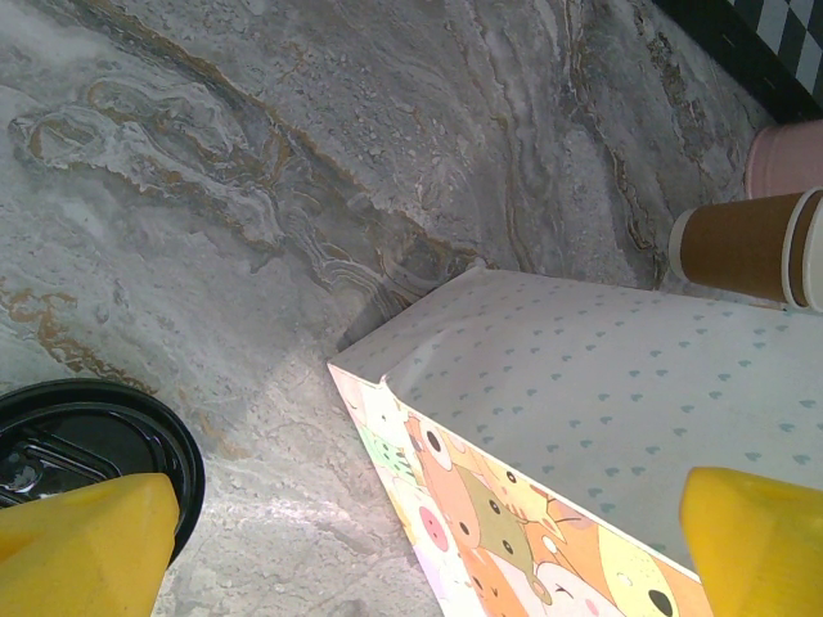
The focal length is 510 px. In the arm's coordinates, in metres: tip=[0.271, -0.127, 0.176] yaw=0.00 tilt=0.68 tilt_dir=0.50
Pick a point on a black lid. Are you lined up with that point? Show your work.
Black lid: pixel (72, 433)
Spot straight below the gripper: (213, 348)
Gap right in the picture: about -0.056 m
Gap up in the picture: about -0.025 m
Picture right, in the arm's axes = (cos(yaw), sin(yaw)) = (cos(0.00), sin(0.00)) = (1.000, 0.000)
Picture up, in the arm's axes = (-sin(yaw), cos(yaw)) = (0.000, 1.000)
Move = gap right * picture right + gap up * picture up = -0.056 * (1.000, 0.000) + (-0.025) * (0.000, 1.000) = (-0.056, -0.025) m
Goal = tip + move = (0.271, -0.127) + (-0.056, -0.025) = (0.215, -0.152) m
Length of the move = sqrt((-0.056)^2 + (-0.025)^2) = 0.061 m
Lined up (within 0.02 m)? 0.061 >= 0.02, so no
